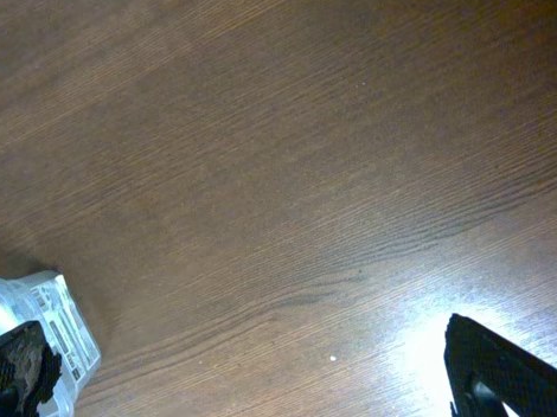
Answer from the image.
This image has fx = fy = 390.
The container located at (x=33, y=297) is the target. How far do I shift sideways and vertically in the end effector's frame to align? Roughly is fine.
Left: 17 cm / down: 14 cm.
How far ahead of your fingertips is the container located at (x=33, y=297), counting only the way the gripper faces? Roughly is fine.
Approximately 19 cm.
